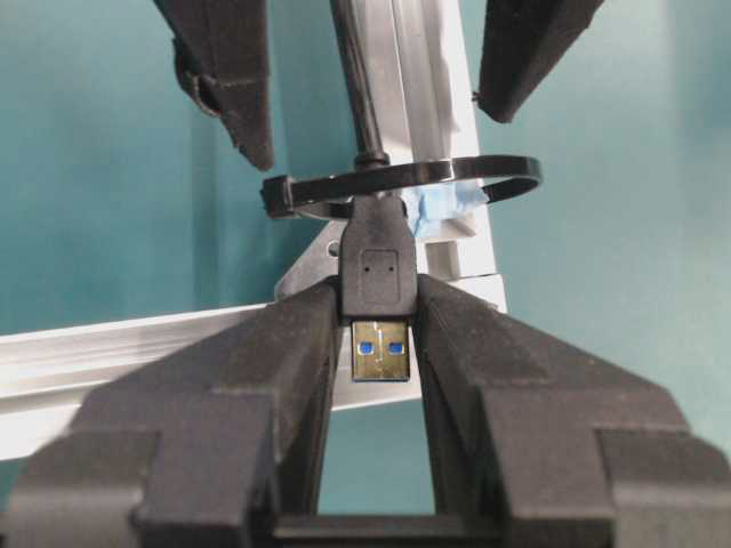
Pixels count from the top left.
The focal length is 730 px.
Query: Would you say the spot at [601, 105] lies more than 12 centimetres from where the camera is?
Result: Yes.
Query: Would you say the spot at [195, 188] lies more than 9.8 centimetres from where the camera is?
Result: Yes.
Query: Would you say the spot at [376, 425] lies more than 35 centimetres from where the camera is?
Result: No.
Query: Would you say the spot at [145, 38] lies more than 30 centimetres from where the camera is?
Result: No.
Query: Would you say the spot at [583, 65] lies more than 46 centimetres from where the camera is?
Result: No.
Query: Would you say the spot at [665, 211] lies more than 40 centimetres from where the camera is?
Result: No.
